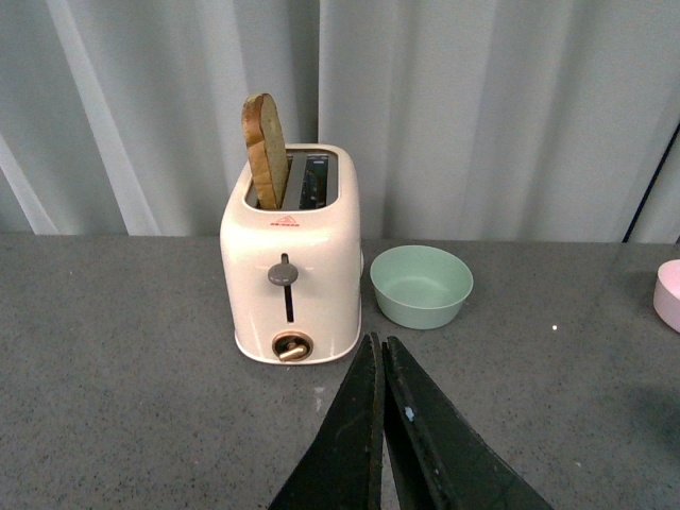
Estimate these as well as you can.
**Say the depth of the surface at (342,323). [centimetres]**
40.4 cm.

**What's the z-distance of the surface at (460,244) from the camera in centimetres?**
65.4 cm.

**please estimate depth for the surface at (274,428)
[centimetres]**
37.8 cm.

**What's the depth of the surface at (543,62) in this frame in centimetres?**
50.5 cm.

**please estimate depth for the surface at (446,141)
[centimetres]**
55.1 cm.

**distance camera the surface at (509,125)
[centimetres]**
55.2 cm.

**Based on this photo, what's the distance between the surface at (135,311) and the surface at (509,125) in centimetres?**
52.9 cm.

**Less than 120 cm between the lens and the surface at (135,311)? Reply YES or NO.**
YES.

